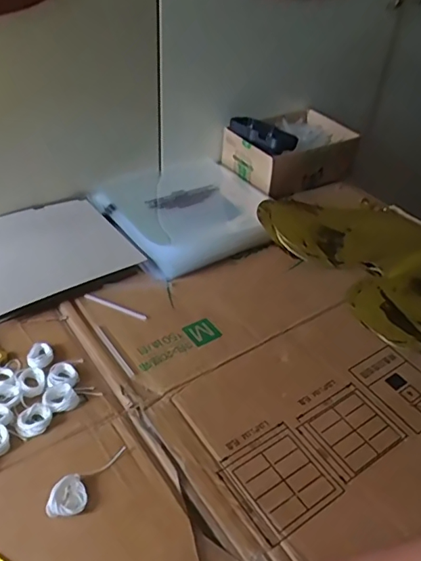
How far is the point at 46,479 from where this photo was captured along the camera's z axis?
1.341 feet

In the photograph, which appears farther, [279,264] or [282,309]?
[279,264]

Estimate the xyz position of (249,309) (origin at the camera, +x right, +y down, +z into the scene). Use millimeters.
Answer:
(46, 35, 591)

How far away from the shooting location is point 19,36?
609mm

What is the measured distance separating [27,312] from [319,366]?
1.073ft

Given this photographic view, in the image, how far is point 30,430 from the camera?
44.0 cm

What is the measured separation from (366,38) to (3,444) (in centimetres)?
89.1

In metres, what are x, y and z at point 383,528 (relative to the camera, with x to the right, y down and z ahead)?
(0.142, 0.203, 0.404)

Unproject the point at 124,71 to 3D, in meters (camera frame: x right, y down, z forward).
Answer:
(-0.114, -0.278, 0.679)

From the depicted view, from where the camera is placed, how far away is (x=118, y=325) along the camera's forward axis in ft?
1.816

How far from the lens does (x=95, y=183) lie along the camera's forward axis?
72.2 cm

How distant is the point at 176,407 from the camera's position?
0.472m

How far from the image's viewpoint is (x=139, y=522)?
1.261 feet

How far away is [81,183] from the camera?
0.717 meters

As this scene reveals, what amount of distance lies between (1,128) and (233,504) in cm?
53.5

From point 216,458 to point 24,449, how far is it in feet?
0.543

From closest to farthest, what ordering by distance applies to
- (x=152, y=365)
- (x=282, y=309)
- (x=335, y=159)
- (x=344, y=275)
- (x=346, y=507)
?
(x=346, y=507) → (x=152, y=365) → (x=282, y=309) → (x=344, y=275) → (x=335, y=159)

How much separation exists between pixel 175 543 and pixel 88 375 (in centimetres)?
18.8

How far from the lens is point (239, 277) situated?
630mm

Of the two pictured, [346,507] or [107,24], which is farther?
[107,24]

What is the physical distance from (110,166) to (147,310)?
25.8 cm

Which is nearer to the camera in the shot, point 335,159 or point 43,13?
point 43,13

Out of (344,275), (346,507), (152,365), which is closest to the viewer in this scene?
(346,507)
